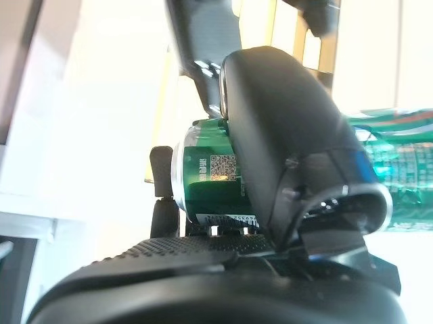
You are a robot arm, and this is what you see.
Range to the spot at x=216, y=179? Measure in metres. 0.083 metres
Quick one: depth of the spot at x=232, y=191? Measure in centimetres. 8.2 centimetres
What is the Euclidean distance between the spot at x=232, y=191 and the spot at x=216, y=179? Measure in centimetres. 0.8 centimetres
